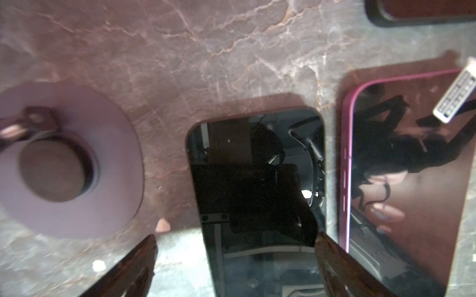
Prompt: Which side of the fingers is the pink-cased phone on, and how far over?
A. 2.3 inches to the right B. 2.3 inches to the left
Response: A.

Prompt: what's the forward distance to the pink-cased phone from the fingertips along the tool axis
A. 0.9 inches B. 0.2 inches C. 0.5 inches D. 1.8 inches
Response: A.

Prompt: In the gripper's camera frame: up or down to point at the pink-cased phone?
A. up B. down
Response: A.

